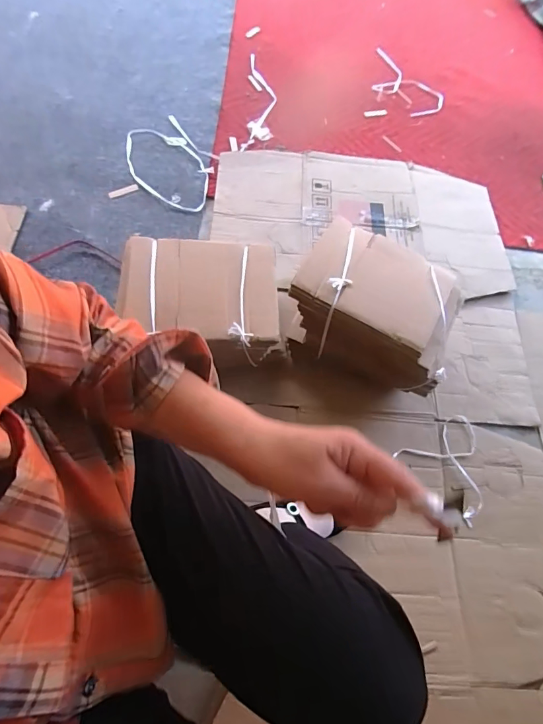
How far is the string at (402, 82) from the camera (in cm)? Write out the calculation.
Edge pixels: (375, 52), (444, 103)
Physical size ≈ 27.4 cm
Size in pixels = sqrt((444 - 375)^2 + (103 - 52)^2) = 86 px
Focal length ≈ 400 px
Depth = focal length * physical size / size in pixels = 400 * 27.4 / 86 = 127.4 cm
